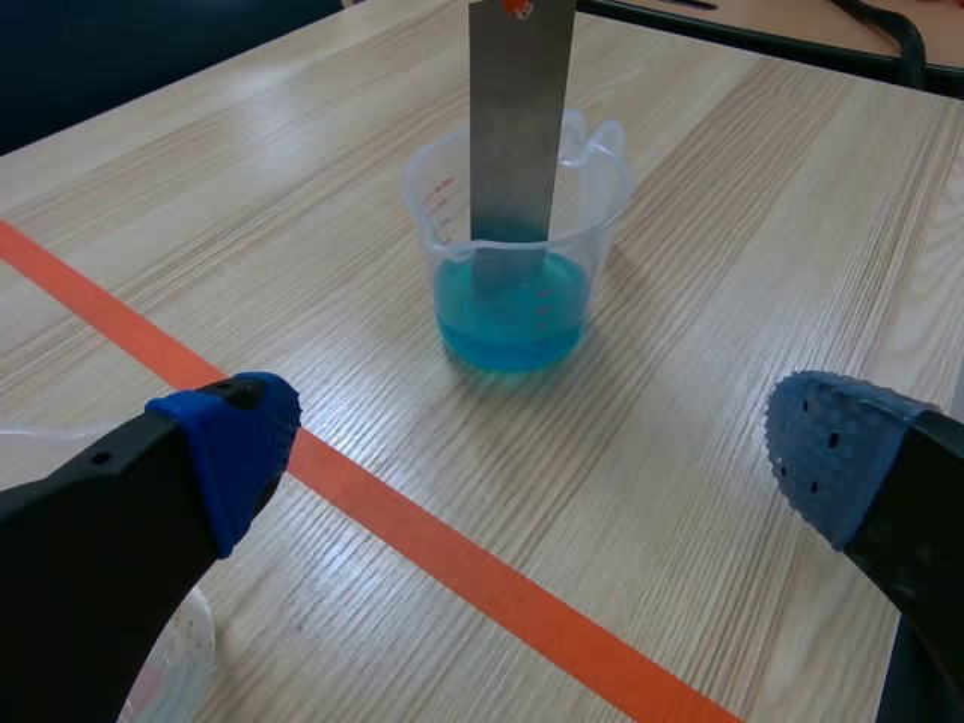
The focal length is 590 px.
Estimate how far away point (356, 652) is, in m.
0.205
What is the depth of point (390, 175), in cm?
39.1
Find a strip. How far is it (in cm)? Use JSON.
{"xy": [553, 628], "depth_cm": 20.9}
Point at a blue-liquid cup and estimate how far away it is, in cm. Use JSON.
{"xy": [514, 297], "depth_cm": 24.3}
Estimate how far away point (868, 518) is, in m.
0.089
